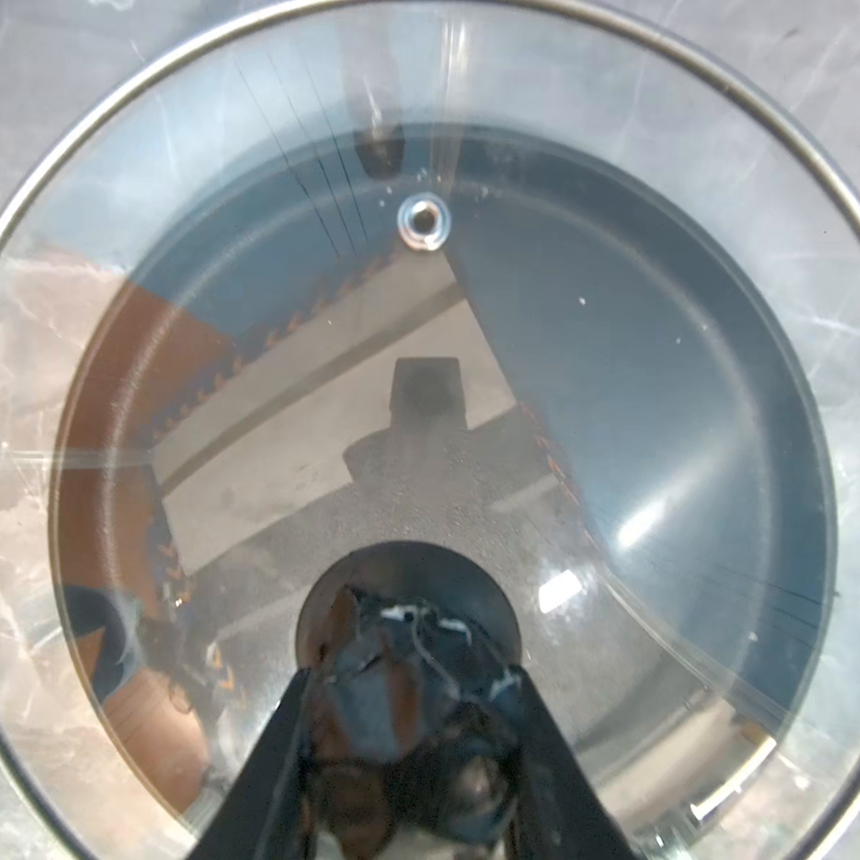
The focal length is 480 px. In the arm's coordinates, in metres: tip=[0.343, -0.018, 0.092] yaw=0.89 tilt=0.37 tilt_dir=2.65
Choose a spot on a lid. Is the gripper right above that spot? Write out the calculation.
Lid: at (448, 276)
Going straight down, the gripper lands at: (430, 546)
Offset right in the image ≈ 0.006 m
Offset up in the image ≈ 0.088 m
Image right, in the arm's axes = (cos(yaw), sin(yaw)) = (cos(0.89), sin(0.89)) = (0.629, 0.777)
Image up, in the arm's axes = (-sin(yaw), cos(yaw)) = (-0.777, 0.629)
Move = offset right × image right + offset up × image up = 0.006 × (0.629, 0.777) + 0.088 × (-0.777, 0.629) = (-0.065, 0.060) m
Goal = tip + move = (0.343, -0.018) + (-0.065, 0.060) = (0.278, 0.042) m
Distance to move = √((-0.065)² + 0.060²) = 0.088 m
Lined up (within 0.02 m)? 0.088 ≥ 0.02, so no
